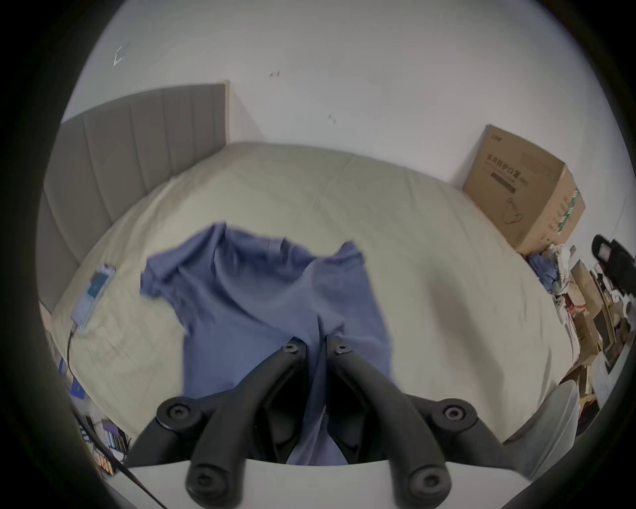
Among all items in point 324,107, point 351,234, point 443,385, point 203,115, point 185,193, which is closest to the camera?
point 443,385

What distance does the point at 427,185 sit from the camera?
767 mm

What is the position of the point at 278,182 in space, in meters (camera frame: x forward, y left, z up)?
(0.530, 0.121, 0.220)

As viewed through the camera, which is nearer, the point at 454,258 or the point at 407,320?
the point at 407,320

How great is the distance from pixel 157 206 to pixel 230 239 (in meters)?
0.330

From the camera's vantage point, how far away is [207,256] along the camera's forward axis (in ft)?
0.911

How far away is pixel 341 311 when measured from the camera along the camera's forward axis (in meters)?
0.254

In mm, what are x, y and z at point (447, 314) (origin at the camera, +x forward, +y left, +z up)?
(281, -235, -108)

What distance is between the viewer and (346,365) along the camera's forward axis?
0.074 m

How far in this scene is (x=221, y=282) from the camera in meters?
0.249

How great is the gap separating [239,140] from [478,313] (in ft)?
4.244

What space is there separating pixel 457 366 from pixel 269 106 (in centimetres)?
123.4

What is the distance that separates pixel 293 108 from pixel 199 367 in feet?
3.614

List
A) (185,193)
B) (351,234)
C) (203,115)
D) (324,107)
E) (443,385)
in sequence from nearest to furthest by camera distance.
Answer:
(443,385) → (351,234) → (185,193) → (203,115) → (324,107)

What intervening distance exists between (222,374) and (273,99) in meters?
1.135

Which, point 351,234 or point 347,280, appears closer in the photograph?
point 347,280

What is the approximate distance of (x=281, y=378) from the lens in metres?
0.067

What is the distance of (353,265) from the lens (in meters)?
0.324

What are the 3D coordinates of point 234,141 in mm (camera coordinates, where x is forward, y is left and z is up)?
(912, 502, 675)

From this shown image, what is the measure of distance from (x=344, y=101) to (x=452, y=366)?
3.619ft

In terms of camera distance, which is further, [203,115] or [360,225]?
[203,115]

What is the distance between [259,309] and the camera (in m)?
0.233

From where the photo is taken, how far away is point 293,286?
26.9cm
